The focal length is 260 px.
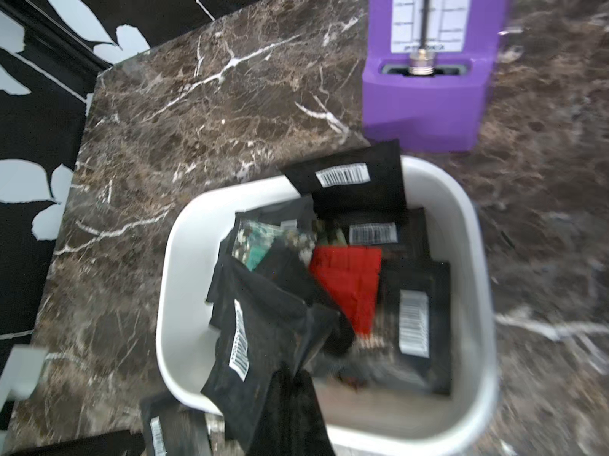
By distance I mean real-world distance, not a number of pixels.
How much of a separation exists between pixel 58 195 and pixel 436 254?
63.4 centimetres

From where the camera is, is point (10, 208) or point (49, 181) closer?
point (10, 208)

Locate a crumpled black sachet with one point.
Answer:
(253,328)

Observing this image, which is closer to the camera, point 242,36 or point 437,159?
point 437,159

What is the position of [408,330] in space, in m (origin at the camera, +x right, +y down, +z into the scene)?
(0.068, 0.063, 0.171)

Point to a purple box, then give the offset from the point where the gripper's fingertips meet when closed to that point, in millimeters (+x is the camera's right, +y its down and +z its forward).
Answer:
[423,106], offset (92, -134, 100)

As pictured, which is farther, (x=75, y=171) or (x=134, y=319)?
(x=75, y=171)

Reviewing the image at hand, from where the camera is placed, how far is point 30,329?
0.419 m

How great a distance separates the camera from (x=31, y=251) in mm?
423

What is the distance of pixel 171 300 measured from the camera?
8.90 inches

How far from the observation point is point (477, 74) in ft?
0.554

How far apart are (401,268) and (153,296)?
299 millimetres

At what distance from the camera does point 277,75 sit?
31.8 cm

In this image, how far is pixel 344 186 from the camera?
7.75 inches

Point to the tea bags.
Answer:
[413,324]

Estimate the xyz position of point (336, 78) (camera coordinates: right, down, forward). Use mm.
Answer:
(34, -152, 286)

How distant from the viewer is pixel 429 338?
0.167m

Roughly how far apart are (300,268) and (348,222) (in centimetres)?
6.4

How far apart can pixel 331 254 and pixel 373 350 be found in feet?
0.217

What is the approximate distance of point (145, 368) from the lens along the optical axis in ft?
0.970
